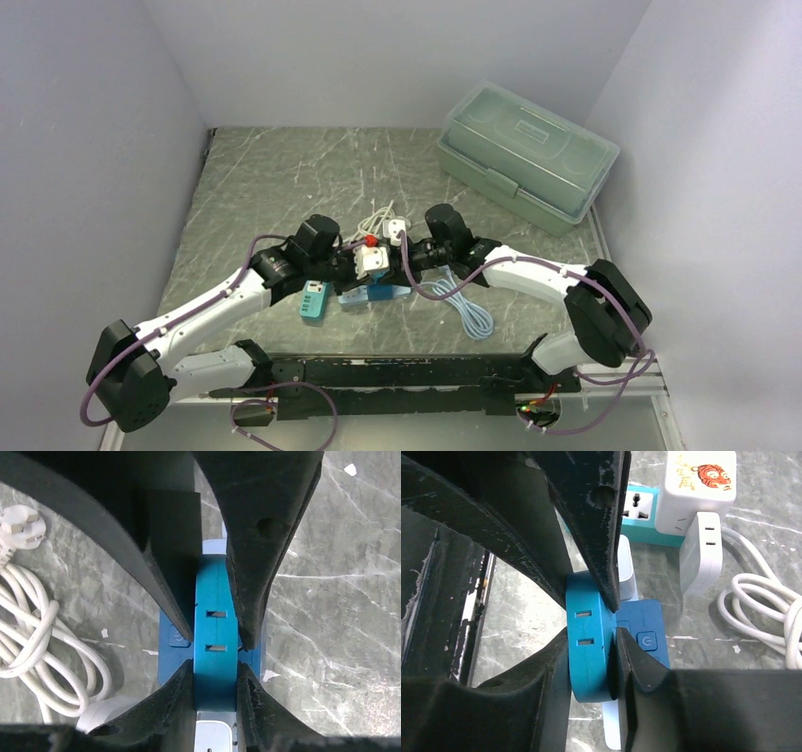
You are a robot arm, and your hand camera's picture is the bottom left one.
Question: The spare white plug at (18,523): still ahead of the fingertips after they advance 40 cm in the direction they face?
Answer: No.

Question: Need the left-right offset of the spare white plug at (18,523) wrt the fingertips. I need it in cm. No need to be exact.
Answer: Left by 17 cm.

